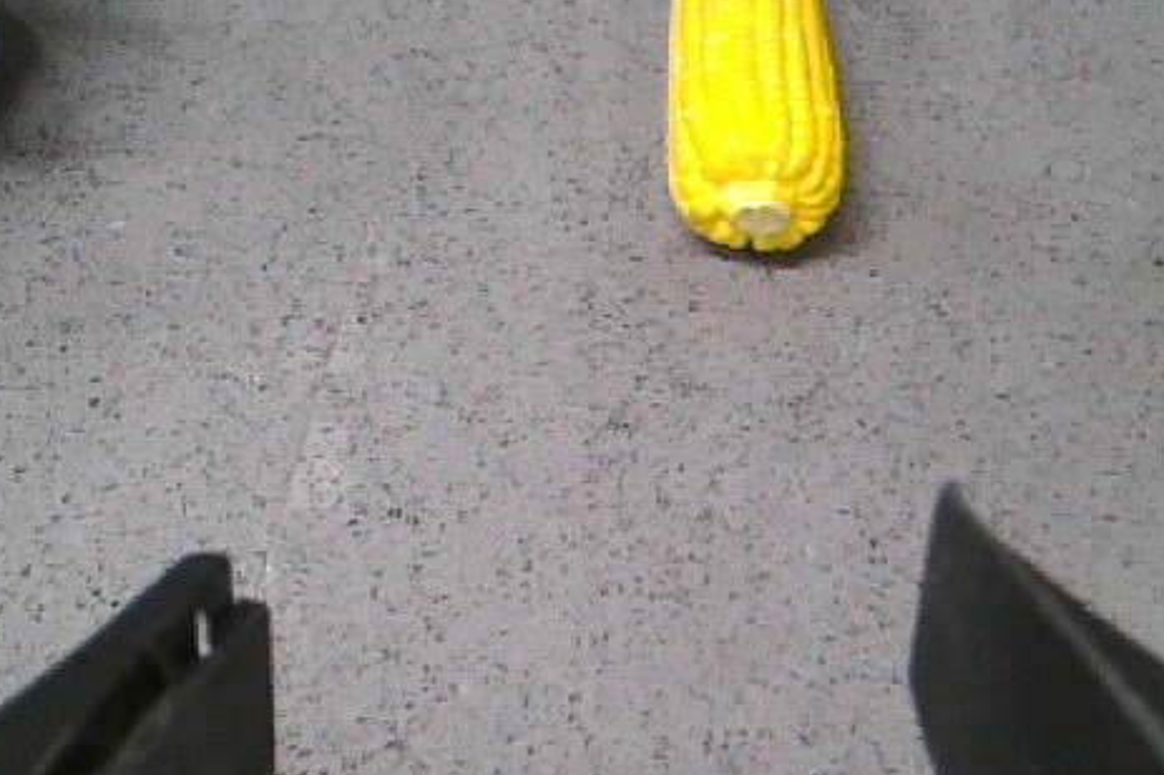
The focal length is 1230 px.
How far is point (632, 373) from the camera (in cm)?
34.9
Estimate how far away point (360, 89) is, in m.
0.433
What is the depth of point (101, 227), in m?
0.392
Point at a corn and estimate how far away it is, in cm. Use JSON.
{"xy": [755, 114], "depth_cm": 35.1}
